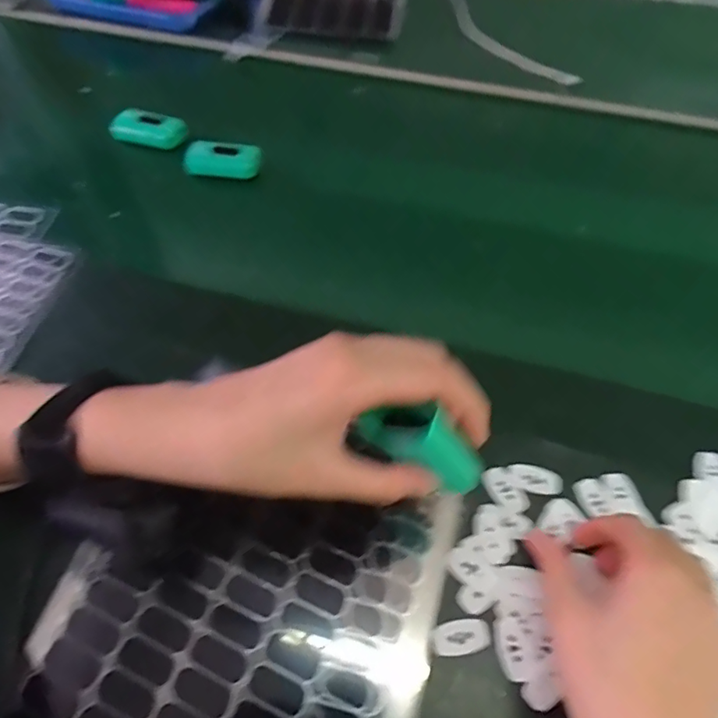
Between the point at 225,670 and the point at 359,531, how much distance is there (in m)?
0.101

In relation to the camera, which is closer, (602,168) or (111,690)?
(111,690)

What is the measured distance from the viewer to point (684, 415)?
14.95 inches

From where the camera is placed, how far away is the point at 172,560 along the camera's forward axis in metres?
0.298

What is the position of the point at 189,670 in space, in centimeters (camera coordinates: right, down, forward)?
(-8.9, 16.4, 26.6)

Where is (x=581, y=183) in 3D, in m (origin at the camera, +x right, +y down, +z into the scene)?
(0.244, -0.192, 0.562)

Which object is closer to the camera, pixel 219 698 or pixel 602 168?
pixel 219 698

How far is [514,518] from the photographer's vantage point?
321 millimetres

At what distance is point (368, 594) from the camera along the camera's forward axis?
11.41 inches

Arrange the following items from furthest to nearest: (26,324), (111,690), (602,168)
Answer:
(602,168)
(26,324)
(111,690)

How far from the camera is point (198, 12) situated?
0.677m

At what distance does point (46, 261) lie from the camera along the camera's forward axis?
0.419 metres

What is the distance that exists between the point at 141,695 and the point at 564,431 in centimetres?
32.5

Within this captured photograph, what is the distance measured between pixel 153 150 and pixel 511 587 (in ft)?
1.690

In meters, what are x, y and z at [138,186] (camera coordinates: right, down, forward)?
(-0.219, -0.171, 0.504)

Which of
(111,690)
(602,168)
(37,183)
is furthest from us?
(602,168)

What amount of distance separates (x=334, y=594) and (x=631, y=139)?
55.6 centimetres

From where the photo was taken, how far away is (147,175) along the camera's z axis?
507 millimetres

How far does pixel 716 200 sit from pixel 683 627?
53.1 centimetres

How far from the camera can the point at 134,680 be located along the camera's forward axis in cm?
26.1

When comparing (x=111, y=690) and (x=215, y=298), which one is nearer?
(x=111, y=690)

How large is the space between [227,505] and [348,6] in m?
0.654

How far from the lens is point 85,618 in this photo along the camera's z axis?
0.277 metres
